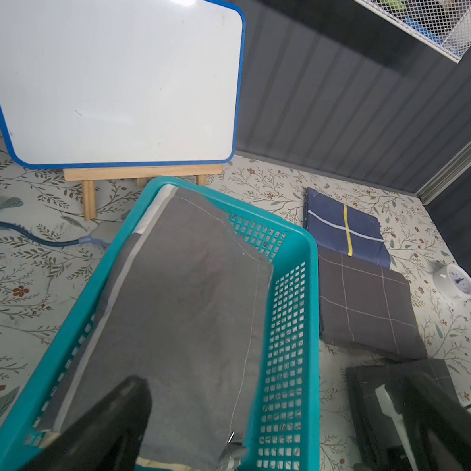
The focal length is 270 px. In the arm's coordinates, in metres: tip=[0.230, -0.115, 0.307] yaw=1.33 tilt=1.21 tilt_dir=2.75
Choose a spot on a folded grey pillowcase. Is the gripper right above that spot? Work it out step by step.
Folded grey pillowcase: pixel (188, 307)
Going straight down, the gripper lands at: (187, 445)
Error right in the image: about -0.024 m
Error up in the image: about 0.121 m
Image right, in the arm's axes = (cos(yaw), sin(yaw)) = (cos(1.33), sin(1.33)) = (0.238, 0.971)
Image up, in the arm's axes = (-sin(yaw), cos(yaw)) = (-0.971, 0.238)
Move = error right * image right + error up * image up = -0.024 * (0.238, 0.971) + 0.121 * (-0.971, 0.238) = (-0.123, 0.005) m
Target = tip + move = (0.230, -0.115) + (-0.123, 0.005) = (0.107, -0.110) m
Length of the move = sqrt((-0.123)^2 + 0.005^2) = 0.123 m
Lined up (within 0.02 m)? 0.123 >= 0.02, so no
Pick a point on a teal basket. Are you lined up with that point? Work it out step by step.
Teal basket: pixel (287, 329)
Going straight down, the gripper lands at: (187, 445)
Error right in the image: about 0.117 m
Error up in the image: about 0.130 m
Image right, in the arm's axes = (cos(yaw), sin(yaw)) = (cos(1.33), sin(1.33)) = (0.238, 0.971)
Image up, in the arm's axes = (-sin(yaw), cos(yaw)) = (-0.971, 0.238)
Move = error right * image right + error up * image up = 0.117 * (0.238, 0.971) + 0.130 * (-0.971, 0.238) = (-0.098, 0.145) m
Target = tip + move = (0.230, -0.115) + (-0.098, 0.145) = (0.132, 0.030) m
Length of the move = sqrt((-0.098)^2 + 0.145^2) = 0.175 m
Lined up (within 0.02 m)? 0.175 >= 0.02, so no
